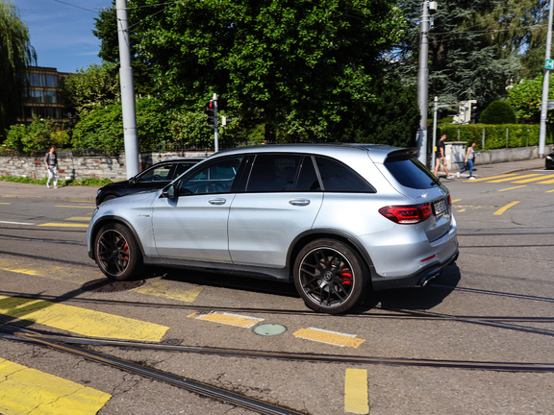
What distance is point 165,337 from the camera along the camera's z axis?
4.39 meters

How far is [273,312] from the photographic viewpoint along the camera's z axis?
5.01 m

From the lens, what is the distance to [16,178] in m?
24.8

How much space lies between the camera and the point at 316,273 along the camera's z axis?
489 centimetres

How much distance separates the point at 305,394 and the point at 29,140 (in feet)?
81.3

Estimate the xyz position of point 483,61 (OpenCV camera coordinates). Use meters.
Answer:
(14.38, -10.23, 33.61)

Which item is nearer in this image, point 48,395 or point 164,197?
point 48,395

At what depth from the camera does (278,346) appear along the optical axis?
4.15 meters

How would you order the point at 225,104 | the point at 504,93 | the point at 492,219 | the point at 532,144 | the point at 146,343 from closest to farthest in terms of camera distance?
the point at 146,343 → the point at 492,219 → the point at 225,104 → the point at 532,144 → the point at 504,93

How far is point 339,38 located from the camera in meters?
20.3

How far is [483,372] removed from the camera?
3612 millimetres

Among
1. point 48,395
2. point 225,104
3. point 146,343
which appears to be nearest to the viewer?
point 48,395

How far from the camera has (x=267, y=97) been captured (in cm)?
1912

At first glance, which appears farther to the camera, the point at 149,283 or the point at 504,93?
the point at 504,93

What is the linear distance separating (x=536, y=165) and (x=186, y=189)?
27.6m

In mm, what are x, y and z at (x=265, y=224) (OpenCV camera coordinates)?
(-119, 179, 5100)

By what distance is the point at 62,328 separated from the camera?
15.3 ft

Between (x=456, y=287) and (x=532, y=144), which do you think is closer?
(x=456, y=287)

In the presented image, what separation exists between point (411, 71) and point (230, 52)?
1924cm

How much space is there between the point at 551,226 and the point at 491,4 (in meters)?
29.0

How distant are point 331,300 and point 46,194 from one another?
16981mm

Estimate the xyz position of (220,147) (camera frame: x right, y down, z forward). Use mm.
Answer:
(-2535, -2704, 21493)

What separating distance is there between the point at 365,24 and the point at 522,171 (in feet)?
38.3
